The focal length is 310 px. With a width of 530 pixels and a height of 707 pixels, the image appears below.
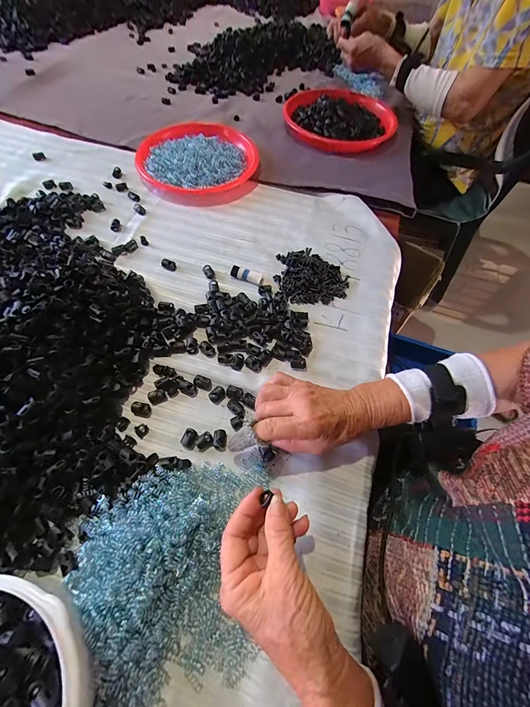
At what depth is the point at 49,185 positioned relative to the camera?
0.550 m

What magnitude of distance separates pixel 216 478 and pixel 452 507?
0.229m

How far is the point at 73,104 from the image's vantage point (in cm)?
70.5

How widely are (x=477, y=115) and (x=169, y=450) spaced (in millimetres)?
762

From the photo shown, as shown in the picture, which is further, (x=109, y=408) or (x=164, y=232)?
(x=164, y=232)

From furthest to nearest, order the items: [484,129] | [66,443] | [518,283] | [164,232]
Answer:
[518,283]
[484,129]
[164,232]
[66,443]

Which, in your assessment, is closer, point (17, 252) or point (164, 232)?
point (17, 252)

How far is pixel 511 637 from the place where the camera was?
19.0cm

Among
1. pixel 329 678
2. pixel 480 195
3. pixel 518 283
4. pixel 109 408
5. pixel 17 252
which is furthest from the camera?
pixel 518 283

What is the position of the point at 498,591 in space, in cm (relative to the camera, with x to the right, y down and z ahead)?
(16.2, 16.5, 21.3)

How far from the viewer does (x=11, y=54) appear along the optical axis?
74.3 cm

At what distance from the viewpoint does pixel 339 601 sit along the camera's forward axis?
0.937ft

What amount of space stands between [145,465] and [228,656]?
0.181 metres

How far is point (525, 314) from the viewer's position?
1137 mm

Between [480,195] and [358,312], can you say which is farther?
[480,195]

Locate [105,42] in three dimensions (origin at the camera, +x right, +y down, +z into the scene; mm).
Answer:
(-422, -824, 827)

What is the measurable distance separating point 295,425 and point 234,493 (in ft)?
0.348

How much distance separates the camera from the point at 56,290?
367 mm

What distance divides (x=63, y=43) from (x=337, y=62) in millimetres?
704

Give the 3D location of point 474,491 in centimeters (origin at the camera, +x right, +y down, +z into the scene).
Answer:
(16.5, 10.9, 24.2)

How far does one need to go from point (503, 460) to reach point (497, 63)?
1.807ft

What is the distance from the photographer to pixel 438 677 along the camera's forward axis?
214 millimetres

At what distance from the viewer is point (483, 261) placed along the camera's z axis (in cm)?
104.9
